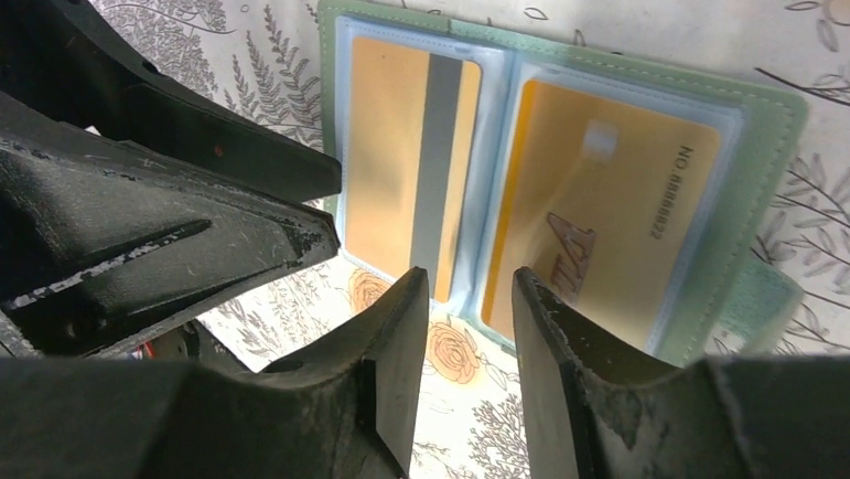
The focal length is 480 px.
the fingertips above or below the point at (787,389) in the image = above
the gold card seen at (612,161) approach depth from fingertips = 1cm
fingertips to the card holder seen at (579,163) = 5cm
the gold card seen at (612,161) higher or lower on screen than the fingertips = higher
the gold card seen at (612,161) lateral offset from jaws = right 4cm
